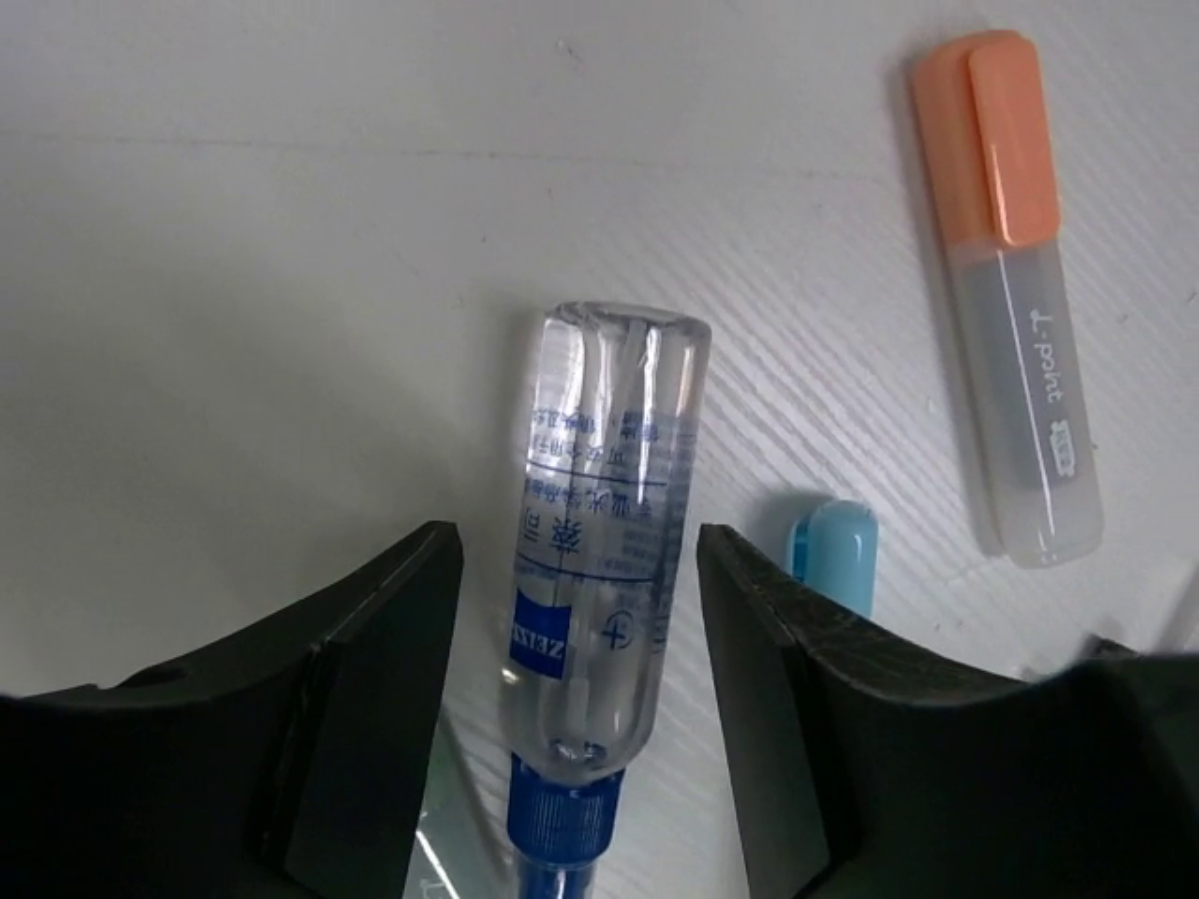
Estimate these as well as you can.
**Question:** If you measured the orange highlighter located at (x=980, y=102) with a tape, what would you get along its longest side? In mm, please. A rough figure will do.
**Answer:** 115 millimeters.

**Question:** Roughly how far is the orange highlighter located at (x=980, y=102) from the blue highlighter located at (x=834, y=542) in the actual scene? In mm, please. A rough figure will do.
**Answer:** Somewhere around 94 millimeters.

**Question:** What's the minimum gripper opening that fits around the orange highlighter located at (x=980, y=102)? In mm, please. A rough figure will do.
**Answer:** roughly 22 millimeters

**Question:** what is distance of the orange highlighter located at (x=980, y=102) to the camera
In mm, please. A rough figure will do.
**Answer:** Depth: 147 millimeters.

